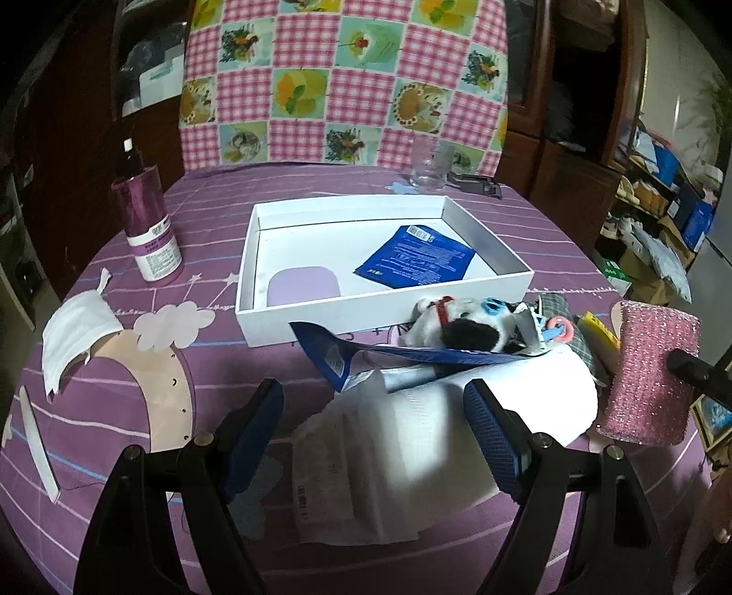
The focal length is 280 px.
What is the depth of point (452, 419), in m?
0.112
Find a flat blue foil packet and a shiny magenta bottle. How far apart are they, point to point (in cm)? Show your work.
Flat blue foil packet: at (417, 263), depth ≈ 29.1 cm
Shiny magenta bottle: at (145, 219), depth ≈ 20.3 cm
Offset across the image ≈ 27.8 cm
Depth offset = 29.1 − 20.3 = 8.8 cm
Distance = √(offset across the image² + depth offset²) = √(27.8² + 8.8²) = 29.2 cm
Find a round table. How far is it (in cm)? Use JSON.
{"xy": [540, 233], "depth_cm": 41.2}
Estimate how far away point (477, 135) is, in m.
0.516
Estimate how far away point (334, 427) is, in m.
0.121
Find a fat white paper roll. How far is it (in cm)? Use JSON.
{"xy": [517, 402], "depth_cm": 11.9}
